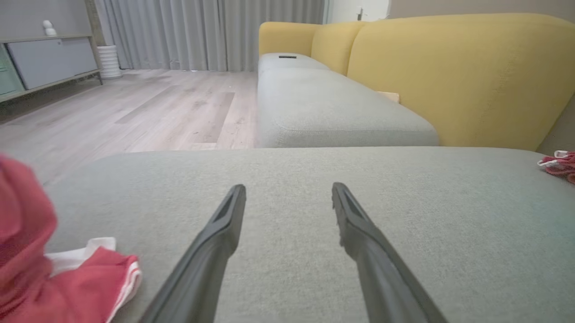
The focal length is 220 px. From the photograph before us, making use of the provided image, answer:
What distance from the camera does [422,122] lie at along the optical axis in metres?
0.723

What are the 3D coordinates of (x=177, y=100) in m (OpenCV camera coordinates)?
(-1.002, -0.641, 1.981)

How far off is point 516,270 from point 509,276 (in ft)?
0.047

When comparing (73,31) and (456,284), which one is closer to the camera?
(456,284)

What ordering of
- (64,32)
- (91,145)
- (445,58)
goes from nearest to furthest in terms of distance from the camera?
(445,58) < (91,145) < (64,32)

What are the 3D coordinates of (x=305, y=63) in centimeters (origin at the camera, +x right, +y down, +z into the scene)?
(14.1, -84.7, 170.9)

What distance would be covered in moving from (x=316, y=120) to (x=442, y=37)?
0.568m

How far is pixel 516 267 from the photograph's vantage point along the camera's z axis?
0.211 meters

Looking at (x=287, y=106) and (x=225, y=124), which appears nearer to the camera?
(x=287, y=106)

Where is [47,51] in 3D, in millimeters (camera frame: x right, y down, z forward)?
(-1958, -977, 1661)

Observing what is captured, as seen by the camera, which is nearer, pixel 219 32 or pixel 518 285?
pixel 518 285

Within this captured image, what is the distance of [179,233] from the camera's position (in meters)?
0.232

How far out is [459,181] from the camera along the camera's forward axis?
0.337 meters

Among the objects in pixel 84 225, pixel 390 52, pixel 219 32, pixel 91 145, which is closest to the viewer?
pixel 84 225

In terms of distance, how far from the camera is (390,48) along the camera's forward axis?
3.451 ft

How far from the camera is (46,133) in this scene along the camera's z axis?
1.286 meters

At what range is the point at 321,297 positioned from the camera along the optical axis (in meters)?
0.184

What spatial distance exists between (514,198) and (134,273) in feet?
1.565

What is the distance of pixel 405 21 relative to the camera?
992 millimetres

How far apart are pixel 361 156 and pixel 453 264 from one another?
231mm

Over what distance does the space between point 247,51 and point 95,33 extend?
6.297 feet

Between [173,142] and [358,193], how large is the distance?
4.056 feet

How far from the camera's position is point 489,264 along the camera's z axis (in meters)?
0.213
